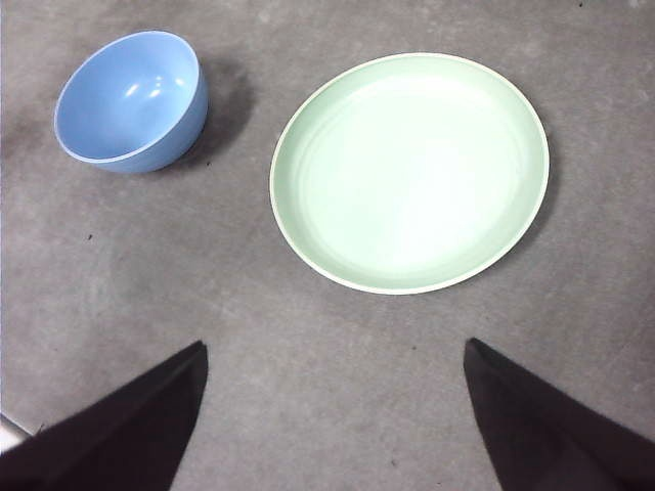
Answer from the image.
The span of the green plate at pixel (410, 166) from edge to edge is 19.9 centimeters.
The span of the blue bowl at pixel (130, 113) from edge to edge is 13.1 centimeters.
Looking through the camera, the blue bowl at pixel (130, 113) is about 43.4 centimeters away.
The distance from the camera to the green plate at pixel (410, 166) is 35.6 centimeters.
